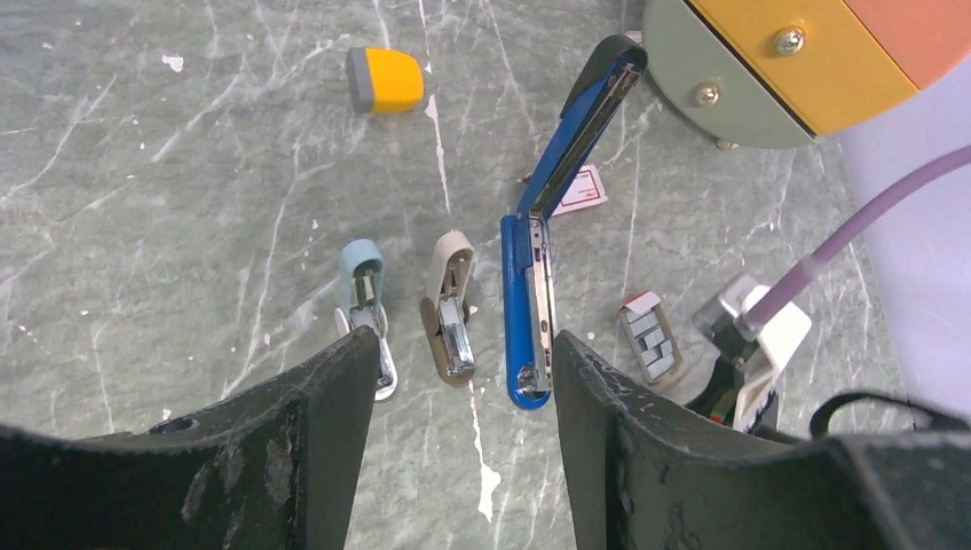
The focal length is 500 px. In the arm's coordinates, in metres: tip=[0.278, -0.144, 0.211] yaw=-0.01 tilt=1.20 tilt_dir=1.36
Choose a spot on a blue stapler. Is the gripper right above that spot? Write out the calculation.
Blue stapler: pixel (615, 65)
Going straight down, the gripper lands at: (337, 375)
Offset right in the picture: about 0.119 m
Offset up in the picture: about 0.177 m
Picture right, in the arm's axes = (cos(yaw), sin(yaw)) = (cos(-0.01), sin(-0.01)) = (1.000, -0.010)
Picture up, in the arm's axes = (-sin(yaw), cos(yaw)) = (0.010, 1.000)
Move = offset right * picture right + offset up * picture up = 0.119 * (1.000, -0.010) + 0.177 * (0.010, 1.000) = (0.121, 0.176) m
New position = tip + move = (0.278, -0.144) + (0.121, 0.176) = (0.399, 0.032) m
Distance to move = sqrt(0.121^2 + 0.176^2) = 0.214 m
Lined up (within 0.02 m)? 0.214 >= 0.02, so no
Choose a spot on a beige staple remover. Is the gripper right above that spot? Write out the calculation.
Beige staple remover: pixel (443, 308)
Going straight down, the gripper lands at: (337, 375)
Offset right in the picture: about 0.065 m
Offset up in the picture: about 0.047 m
Picture right, in the arm's axes = (cos(yaw), sin(yaw)) = (cos(-0.01), sin(-0.01)) = (1.000, -0.010)
Picture up, in the arm's axes = (-sin(yaw), cos(yaw)) = (0.010, 1.000)
Move = offset right * picture right + offset up * picture up = 0.065 * (1.000, -0.010) + 0.047 * (0.010, 1.000) = (0.065, 0.046) m
New position = tip + move = (0.278, -0.144) + (0.065, 0.046) = (0.343, -0.098) m
Distance to move = sqrt(0.065^2 + 0.046^2) = 0.080 m
Lined up (within 0.02 m)? 0.080 >= 0.02, so no
